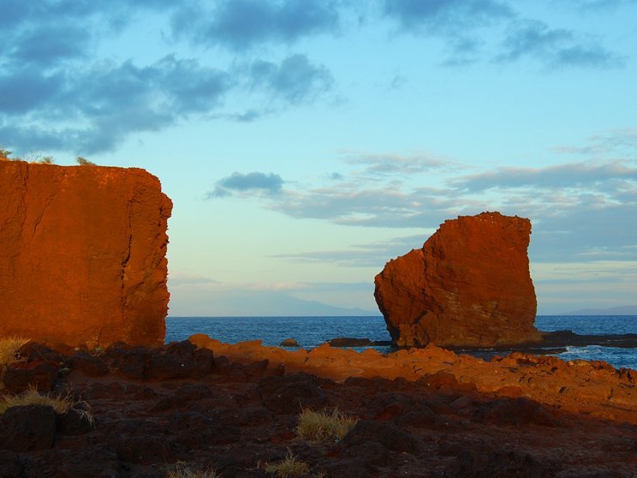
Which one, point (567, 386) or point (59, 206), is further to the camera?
point (59, 206)

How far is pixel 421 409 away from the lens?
9744 millimetres

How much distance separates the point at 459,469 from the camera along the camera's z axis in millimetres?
6239

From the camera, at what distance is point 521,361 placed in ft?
67.8

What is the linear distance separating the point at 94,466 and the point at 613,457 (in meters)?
6.01

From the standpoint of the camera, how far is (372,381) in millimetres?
13151

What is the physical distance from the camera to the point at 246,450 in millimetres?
7826

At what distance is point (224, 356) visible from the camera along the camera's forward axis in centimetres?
1578

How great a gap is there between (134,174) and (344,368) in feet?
28.4

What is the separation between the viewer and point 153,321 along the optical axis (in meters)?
20.2

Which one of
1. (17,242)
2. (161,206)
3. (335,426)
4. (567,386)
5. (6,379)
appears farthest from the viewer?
(161,206)

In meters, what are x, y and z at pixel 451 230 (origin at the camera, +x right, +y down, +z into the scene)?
(10.25, -0.69, 50.79)

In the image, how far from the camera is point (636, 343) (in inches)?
1966

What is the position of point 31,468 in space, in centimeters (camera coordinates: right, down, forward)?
(-274, 218, 637)

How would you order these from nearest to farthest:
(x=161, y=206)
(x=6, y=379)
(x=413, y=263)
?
(x=6, y=379)
(x=161, y=206)
(x=413, y=263)

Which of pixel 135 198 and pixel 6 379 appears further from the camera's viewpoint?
pixel 135 198

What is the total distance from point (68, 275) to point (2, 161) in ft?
11.2

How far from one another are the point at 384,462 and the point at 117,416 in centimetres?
432

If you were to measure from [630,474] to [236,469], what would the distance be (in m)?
4.35

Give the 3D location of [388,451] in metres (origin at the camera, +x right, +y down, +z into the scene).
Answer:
(0.80, 2.43, 7.58)

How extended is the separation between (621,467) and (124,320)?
14753 millimetres

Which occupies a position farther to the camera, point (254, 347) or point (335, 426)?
point (254, 347)

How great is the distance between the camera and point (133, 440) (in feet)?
23.6
